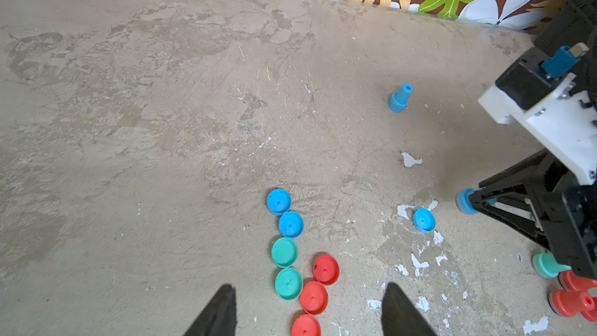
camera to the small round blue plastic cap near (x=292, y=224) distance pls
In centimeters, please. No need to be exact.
30 centimeters

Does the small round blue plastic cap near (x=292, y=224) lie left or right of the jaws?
Left

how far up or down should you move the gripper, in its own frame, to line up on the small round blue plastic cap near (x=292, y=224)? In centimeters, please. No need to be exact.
Down by 12 centimeters

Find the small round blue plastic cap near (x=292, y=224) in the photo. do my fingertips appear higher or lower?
Lower

